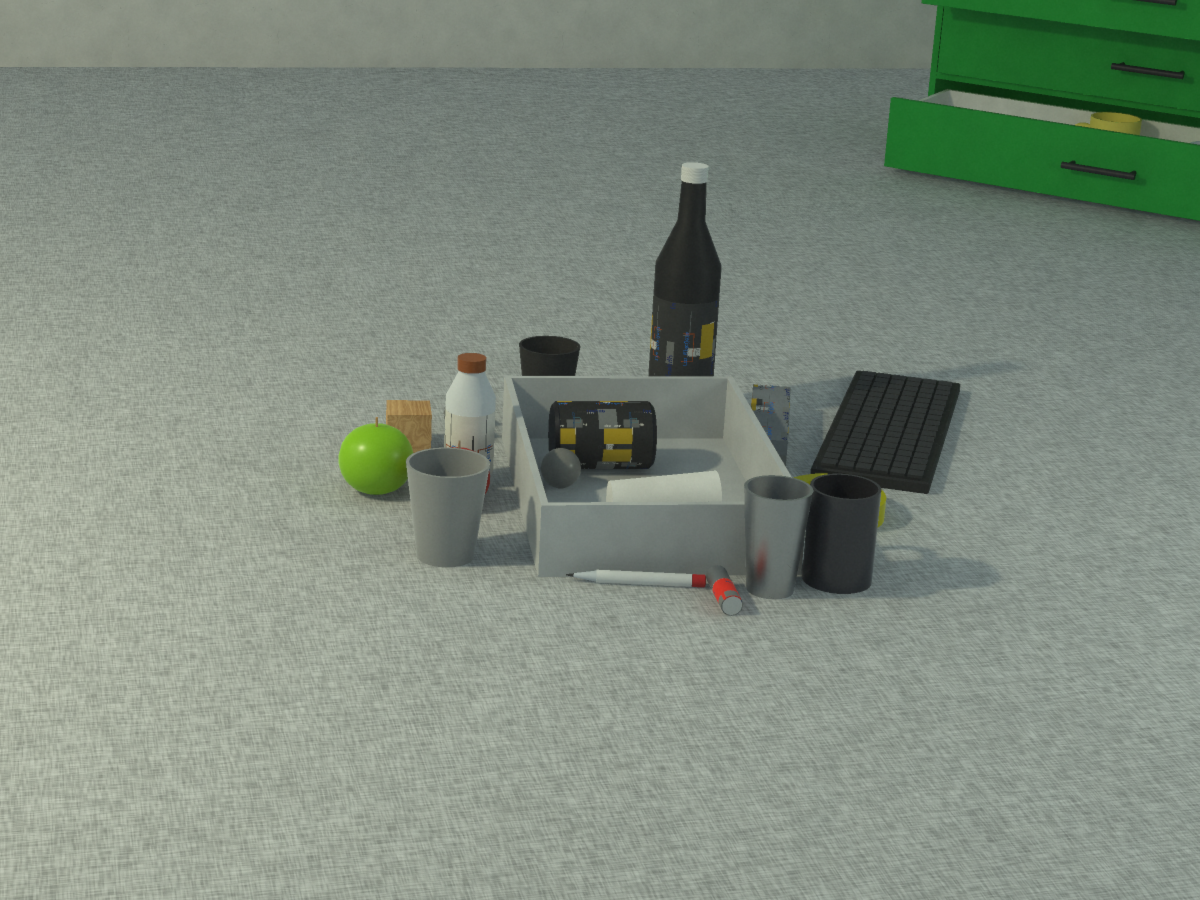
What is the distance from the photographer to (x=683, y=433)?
2.435 metres

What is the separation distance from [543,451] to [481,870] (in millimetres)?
863

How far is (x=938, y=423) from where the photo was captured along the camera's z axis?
248.7cm

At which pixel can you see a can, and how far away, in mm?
[605, 433], 2290 mm

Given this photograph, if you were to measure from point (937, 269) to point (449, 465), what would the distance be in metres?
1.285

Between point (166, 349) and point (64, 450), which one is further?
point (166, 349)

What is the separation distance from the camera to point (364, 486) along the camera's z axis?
2212mm

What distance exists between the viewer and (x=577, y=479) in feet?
7.550

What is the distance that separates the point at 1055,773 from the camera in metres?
1.751

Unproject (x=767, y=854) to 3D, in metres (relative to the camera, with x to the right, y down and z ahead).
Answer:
(0.126, 0.305, 1.611)

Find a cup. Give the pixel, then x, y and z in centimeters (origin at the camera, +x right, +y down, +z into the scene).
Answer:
[446,503], at (-14.7, 5.1, 204.2)

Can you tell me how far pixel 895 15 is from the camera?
15.302 ft

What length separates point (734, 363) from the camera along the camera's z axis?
2711 mm

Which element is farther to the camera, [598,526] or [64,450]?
[64,450]

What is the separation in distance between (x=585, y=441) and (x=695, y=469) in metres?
0.137

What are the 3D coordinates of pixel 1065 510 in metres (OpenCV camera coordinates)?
(0.500, 0.065, 2.297)

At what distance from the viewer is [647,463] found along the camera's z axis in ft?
7.590

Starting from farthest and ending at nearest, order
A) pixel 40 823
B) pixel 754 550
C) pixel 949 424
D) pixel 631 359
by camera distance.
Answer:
pixel 631 359, pixel 949 424, pixel 754 550, pixel 40 823

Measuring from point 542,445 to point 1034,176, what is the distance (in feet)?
4.997
